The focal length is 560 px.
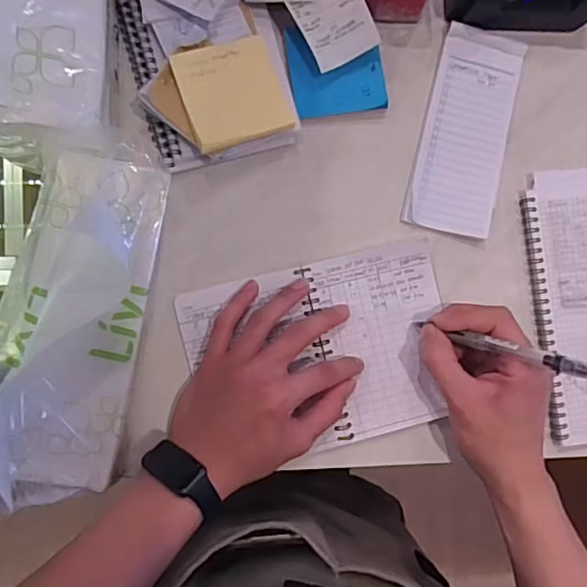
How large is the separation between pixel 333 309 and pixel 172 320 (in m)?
0.13

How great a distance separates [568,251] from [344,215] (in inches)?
7.40

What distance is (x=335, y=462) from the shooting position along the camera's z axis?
0.45 metres

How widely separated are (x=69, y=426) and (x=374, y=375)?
23.0cm

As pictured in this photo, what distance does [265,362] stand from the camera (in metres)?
0.41

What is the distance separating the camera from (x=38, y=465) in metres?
0.35

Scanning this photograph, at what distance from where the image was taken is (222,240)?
1.510 feet

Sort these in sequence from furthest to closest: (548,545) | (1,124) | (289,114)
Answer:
1. (289,114)
2. (548,545)
3. (1,124)

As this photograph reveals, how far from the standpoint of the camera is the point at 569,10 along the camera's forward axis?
0.46m

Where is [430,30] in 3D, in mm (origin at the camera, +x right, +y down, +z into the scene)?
(117, -224, 483)

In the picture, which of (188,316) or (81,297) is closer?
(81,297)

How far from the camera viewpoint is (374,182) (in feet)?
1.54

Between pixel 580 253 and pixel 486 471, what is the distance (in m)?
0.20

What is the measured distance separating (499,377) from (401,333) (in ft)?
0.28

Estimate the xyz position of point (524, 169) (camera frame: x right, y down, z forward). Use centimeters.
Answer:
(19.9, -10.6, 49.0)

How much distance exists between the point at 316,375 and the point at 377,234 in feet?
0.45

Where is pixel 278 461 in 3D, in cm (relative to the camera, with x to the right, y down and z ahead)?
(-1.1, 12.3, 41.0)

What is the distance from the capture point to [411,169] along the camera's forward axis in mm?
470

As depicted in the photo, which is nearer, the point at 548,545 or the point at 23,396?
the point at 23,396

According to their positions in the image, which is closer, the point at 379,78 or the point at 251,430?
the point at 251,430

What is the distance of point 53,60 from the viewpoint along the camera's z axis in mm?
348

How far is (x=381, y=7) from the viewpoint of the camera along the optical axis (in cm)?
46.7

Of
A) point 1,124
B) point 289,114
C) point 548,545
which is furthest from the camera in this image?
point 289,114
